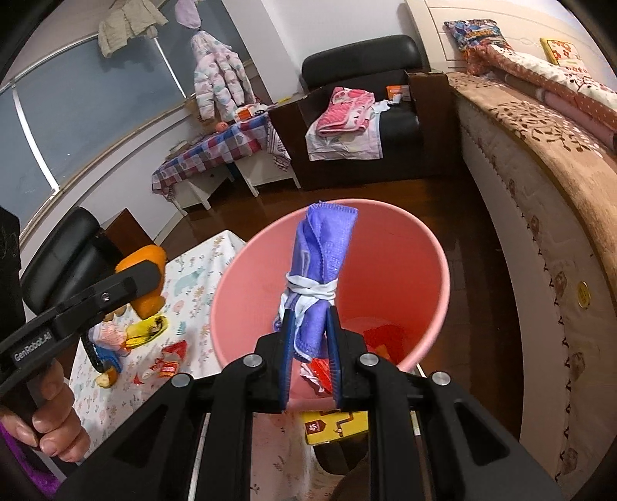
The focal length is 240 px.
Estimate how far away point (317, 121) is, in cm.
107.5
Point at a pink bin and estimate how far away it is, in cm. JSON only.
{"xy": [431, 269], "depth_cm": 18.3}
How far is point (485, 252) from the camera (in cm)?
67.8
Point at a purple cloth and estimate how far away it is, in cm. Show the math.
Position in the image: (324, 246)
Edge pixels: (286, 276), (337, 287)
Apparent size = sqrt((337 - 286)^2 + (287 - 276)^2) = 52 px
Actual size: about 3.1 cm
Distance = focal length * actual size / apparent size = 240 * 3.1 / 52 = 14.3 cm
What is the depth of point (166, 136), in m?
1.72
